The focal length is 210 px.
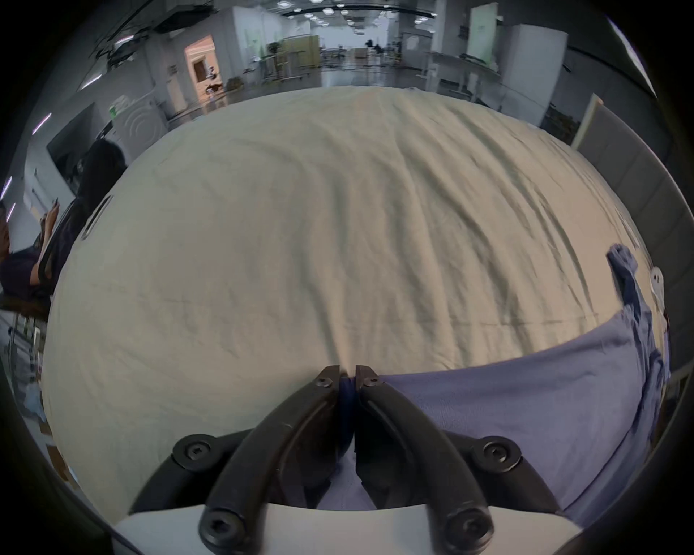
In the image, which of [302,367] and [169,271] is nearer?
[302,367]

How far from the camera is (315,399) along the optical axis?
7.3 cm

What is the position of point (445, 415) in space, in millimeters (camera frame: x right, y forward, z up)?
(67, 111, -94)

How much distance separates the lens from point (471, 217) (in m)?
0.17

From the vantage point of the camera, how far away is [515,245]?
0.16 metres

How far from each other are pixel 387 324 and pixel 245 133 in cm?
42.2

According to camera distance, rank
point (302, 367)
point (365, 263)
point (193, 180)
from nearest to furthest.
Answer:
point (302, 367) < point (365, 263) < point (193, 180)

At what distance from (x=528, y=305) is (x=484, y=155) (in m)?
0.26

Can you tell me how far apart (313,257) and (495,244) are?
0.17 m

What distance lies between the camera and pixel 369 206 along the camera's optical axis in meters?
0.18

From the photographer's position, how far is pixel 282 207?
18.6 cm

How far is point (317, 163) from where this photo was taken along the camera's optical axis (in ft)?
0.72

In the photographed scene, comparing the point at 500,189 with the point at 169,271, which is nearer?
the point at 169,271

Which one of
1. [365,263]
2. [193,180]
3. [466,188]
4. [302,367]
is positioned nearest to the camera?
[302,367]

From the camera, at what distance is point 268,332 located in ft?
0.43

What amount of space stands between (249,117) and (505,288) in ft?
1.97

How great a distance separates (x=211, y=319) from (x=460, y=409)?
196 millimetres

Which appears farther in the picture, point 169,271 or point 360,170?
point 360,170

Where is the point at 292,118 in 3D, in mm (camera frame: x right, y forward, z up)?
(-110, 323, 321)

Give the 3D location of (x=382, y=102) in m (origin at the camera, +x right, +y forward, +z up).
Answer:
(0.083, 0.369, 0.418)

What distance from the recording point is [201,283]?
14.9 centimetres

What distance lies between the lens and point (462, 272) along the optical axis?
0.15 meters

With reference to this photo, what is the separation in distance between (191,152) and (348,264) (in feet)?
1.48
